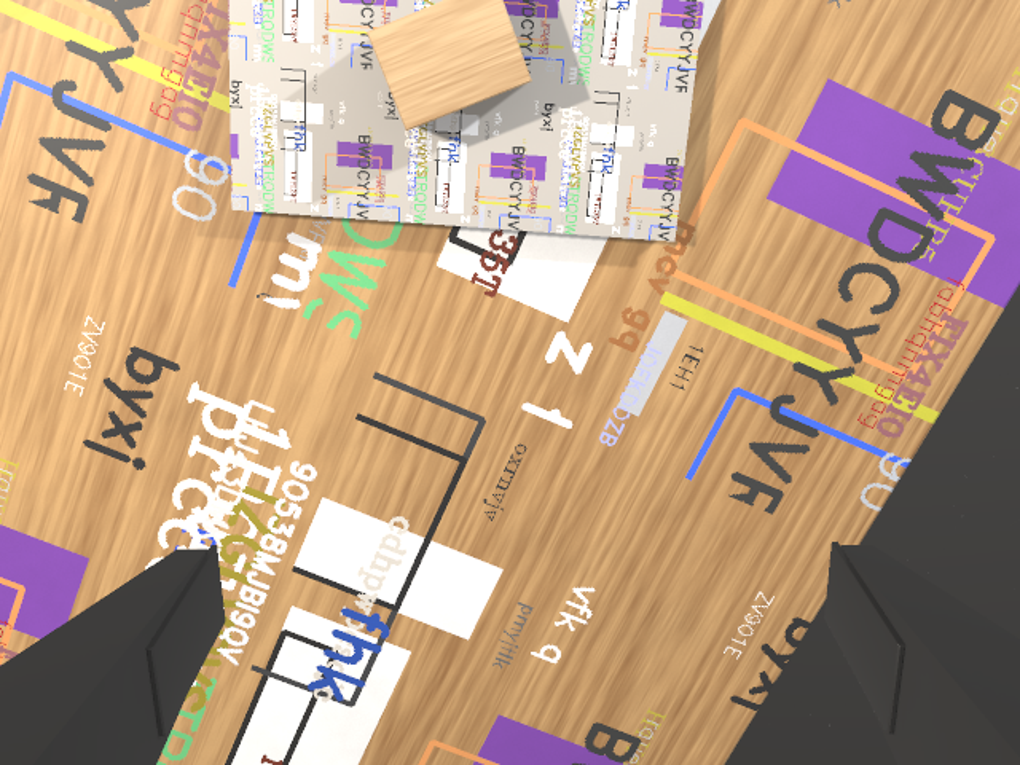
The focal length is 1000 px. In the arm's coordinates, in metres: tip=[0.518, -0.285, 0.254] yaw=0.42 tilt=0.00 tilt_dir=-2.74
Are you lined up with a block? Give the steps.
Block: at (448, 58)
Spot straight below the gripper: (523, 224)
Gap right in the picture: about -0.029 m
Gap up in the picture: about 0.068 m
Picture right, in the arm's axes = (cos(yaw), sin(yaw)) = (cos(0.42), sin(0.42)) = (0.913, 0.408)
Picture up, in the arm's axes = (-sin(yaw), cos(yaw)) = (-0.408, 0.913)
Move = gap right * picture right + gap up * picture up = -0.029 * (0.913, 0.408) + 0.068 * (-0.408, 0.913) = (-0.054, 0.050) m
Goal = tip + move = (0.518, -0.285) + (-0.054, 0.050) = (0.464, -0.235) m
Length of the move = sqrt((-0.054)^2 + 0.050^2) = 0.074 m
Lined up (within 0.02 m)? 0.074 >= 0.02, so no
